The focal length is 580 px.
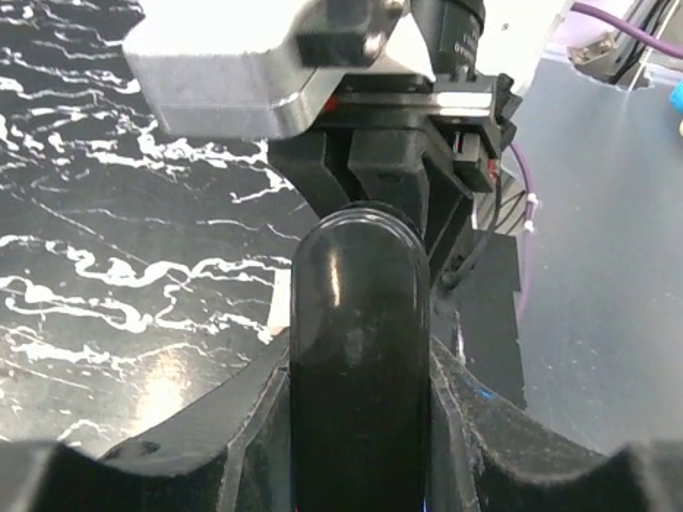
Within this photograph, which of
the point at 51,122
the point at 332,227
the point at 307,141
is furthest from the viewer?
the point at 51,122

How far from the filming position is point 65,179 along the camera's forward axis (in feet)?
1.675

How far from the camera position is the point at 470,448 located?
3.00 inches

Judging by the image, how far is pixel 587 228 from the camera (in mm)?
586

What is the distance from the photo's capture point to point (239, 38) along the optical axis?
119 mm

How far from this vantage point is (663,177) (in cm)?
65.1

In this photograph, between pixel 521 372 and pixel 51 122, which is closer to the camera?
pixel 521 372

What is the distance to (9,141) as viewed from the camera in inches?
20.57

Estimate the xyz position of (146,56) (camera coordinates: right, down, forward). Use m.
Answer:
(-0.043, -0.044, 0.129)

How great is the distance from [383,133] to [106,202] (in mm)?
398

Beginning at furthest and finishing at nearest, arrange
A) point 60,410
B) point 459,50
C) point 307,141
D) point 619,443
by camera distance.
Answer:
point 619,443, point 60,410, point 459,50, point 307,141

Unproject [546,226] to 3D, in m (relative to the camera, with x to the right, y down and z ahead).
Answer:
(0.210, -0.031, 0.578)

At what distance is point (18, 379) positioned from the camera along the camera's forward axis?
411 mm

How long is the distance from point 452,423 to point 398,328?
0.022 metres

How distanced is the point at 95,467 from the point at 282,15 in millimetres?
98

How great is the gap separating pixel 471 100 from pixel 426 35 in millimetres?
39

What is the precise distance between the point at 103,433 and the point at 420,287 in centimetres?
36.4

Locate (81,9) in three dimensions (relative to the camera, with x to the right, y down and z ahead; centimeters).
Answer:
(-28.0, -26.5, 63.3)

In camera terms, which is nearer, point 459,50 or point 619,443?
point 459,50

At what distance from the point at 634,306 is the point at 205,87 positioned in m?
0.526

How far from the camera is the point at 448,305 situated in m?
0.506

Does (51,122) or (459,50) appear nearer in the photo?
(459,50)

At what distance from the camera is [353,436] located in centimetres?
11.2
